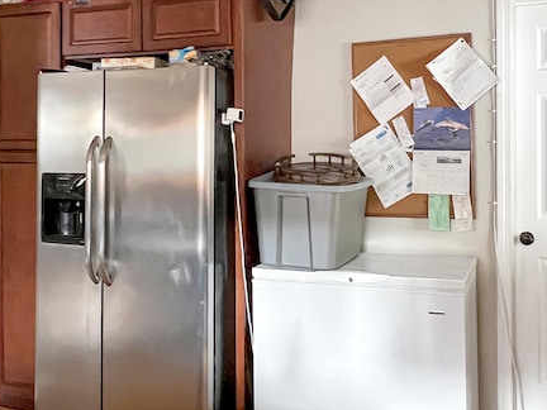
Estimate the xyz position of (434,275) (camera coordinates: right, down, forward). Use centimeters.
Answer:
(64, 28, 237)

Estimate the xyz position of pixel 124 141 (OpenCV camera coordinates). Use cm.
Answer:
(-62, -27, 252)

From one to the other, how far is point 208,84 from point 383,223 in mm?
1126

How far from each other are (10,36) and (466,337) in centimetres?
256

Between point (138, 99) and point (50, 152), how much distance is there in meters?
0.51

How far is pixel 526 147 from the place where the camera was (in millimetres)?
2763

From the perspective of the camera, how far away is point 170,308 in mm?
2487

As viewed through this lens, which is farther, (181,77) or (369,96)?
(369,96)

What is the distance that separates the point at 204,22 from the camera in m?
2.63

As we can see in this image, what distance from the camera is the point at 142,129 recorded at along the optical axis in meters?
2.49

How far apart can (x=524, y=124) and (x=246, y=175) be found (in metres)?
1.32

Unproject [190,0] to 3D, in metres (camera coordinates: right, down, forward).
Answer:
(-0.36, -0.90, 2.65)

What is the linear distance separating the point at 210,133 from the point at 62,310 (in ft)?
3.39

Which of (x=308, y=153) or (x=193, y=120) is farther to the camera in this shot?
(x=308, y=153)

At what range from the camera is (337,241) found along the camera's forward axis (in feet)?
8.23

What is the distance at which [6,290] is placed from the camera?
122 inches

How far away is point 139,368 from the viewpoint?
8.37 ft

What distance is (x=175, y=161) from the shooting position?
8.06 ft

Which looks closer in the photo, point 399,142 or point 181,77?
point 181,77

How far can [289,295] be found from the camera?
2501 mm

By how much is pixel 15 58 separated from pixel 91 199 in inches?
39.7
